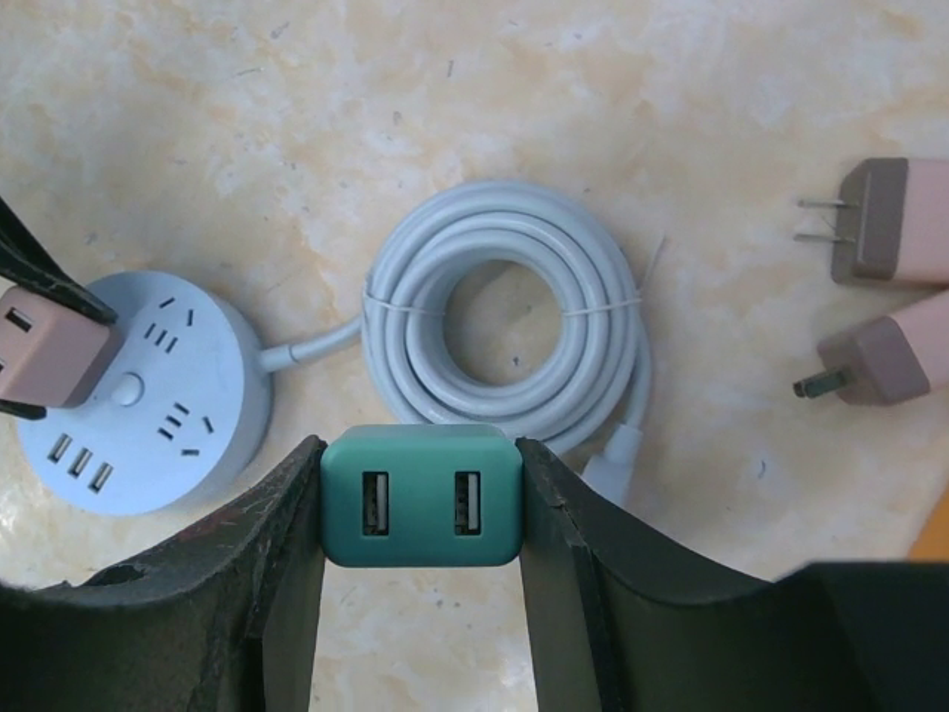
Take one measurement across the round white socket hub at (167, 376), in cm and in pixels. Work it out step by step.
Physical span: about 10.3 cm
Endpoints: (99, 512), (210, 294)
Span in the image = sqrt((210 - 99)^2 + (512 - 294)^2) = 245 px
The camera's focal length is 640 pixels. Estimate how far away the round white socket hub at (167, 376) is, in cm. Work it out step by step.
Distance from the camera = focal length * physical span / span in the image = 640 * 10.3 / 245 = 26.9 cm
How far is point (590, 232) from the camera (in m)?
0.222
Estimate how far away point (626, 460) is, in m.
0.236
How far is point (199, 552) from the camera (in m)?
0.081
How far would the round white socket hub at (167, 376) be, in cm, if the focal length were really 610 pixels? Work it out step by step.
Distance from the camera = focal length * physical span / span in the image = 610 * 10.3 / 245 = 25.6 cm
